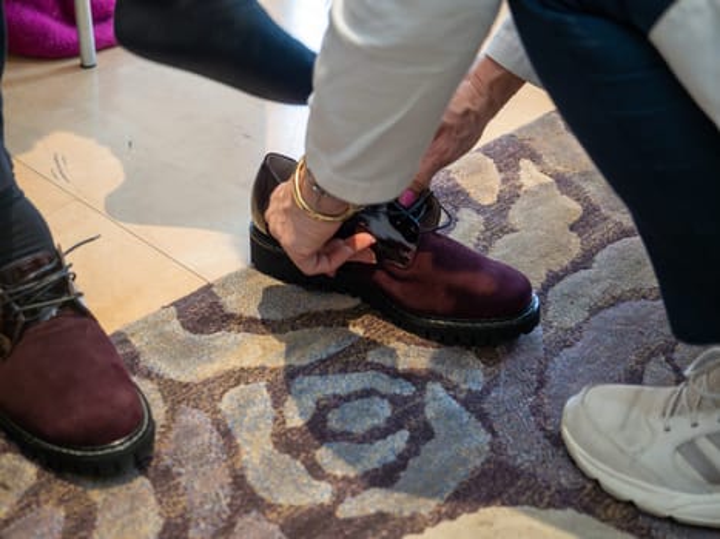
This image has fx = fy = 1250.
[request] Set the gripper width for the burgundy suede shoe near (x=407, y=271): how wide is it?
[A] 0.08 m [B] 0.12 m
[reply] [B]
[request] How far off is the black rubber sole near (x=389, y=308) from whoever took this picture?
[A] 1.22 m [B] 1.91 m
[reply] [A]
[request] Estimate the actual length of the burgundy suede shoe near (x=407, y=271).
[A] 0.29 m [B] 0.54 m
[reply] [A]
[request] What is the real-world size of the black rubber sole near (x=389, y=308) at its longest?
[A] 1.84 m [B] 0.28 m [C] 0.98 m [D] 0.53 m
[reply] [B]
